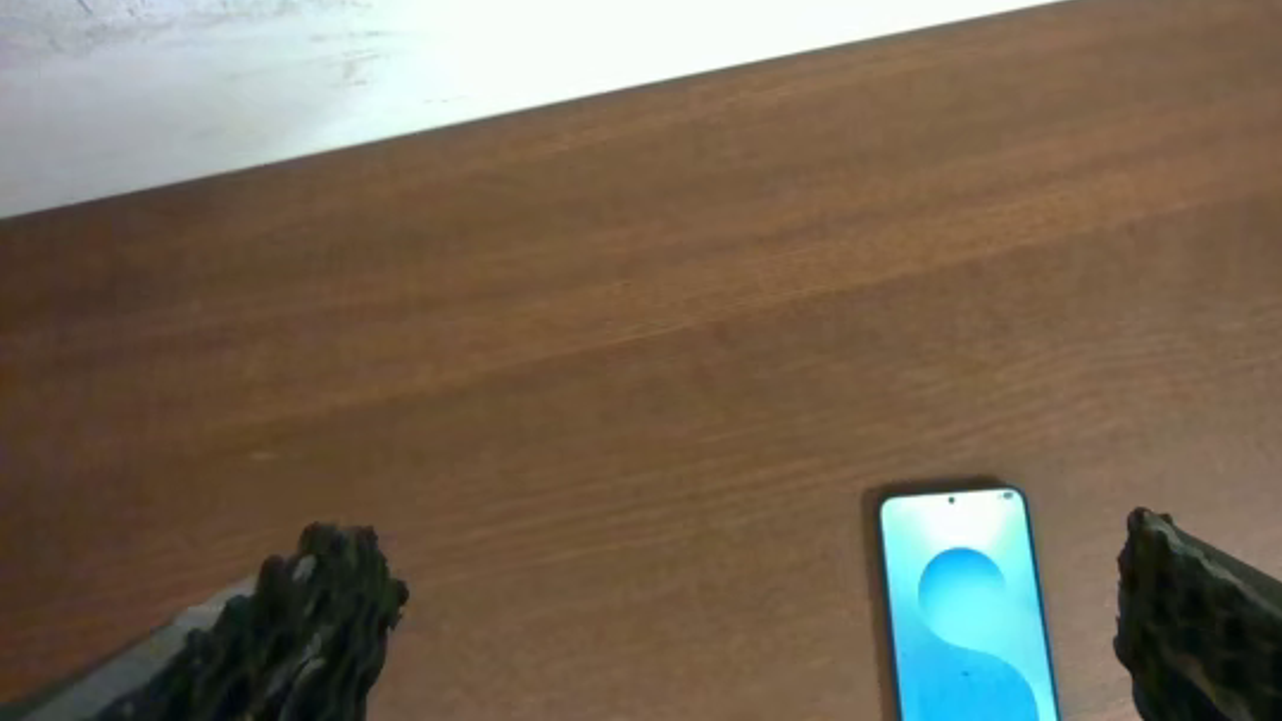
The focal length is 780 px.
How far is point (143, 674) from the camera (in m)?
0.06
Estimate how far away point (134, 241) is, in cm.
42.2
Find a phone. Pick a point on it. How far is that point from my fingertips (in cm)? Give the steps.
Where the fingertips would meet: at (752, 567), depth ≈ 9.5 cm
Phone: at (957, 534), depth ≈ 38.1 cm
Ahead = object depth - fingertip depth = 38.1 - 9.5 = 28.6 cm
Right of the fingertips ≈ 9.8 cm
Down from the fingertips ≈ 8.5 cm
Straight-line distance = √(ahead² + right² + down²) = √(28.6² + 9.8² + 8.5²) = 31.4 cm
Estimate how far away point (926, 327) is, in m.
0.42
